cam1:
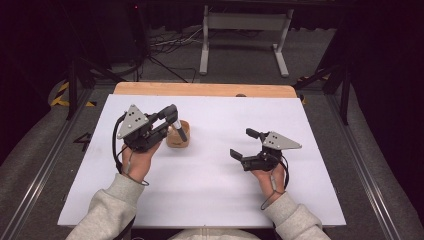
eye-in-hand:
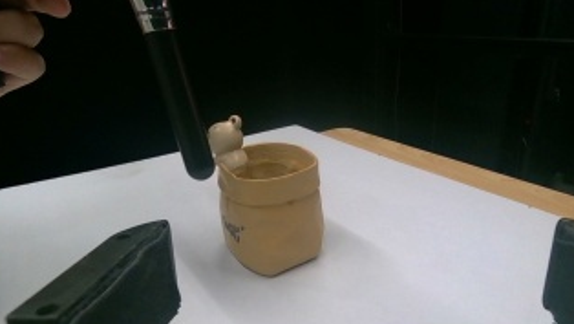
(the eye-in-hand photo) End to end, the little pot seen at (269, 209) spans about 11 cm.
